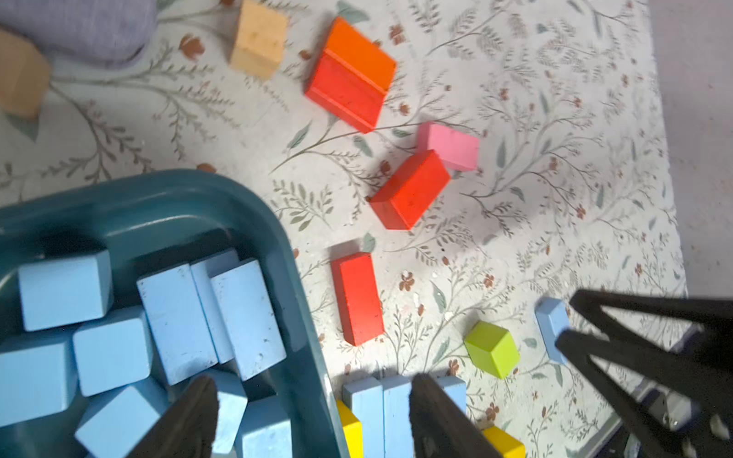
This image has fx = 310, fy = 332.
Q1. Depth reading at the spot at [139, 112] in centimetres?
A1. 15.8 centimetres

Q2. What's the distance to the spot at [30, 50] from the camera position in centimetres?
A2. 11.3 centimetres

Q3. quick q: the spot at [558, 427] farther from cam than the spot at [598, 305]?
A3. Yes

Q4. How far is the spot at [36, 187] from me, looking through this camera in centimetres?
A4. 13.4 centimetres

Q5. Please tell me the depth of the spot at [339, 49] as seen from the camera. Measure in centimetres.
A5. 21.1 centimetres

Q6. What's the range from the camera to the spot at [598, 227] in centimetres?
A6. 41.7 centimetres

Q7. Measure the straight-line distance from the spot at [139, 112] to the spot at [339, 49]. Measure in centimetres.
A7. 13.4 centimetres

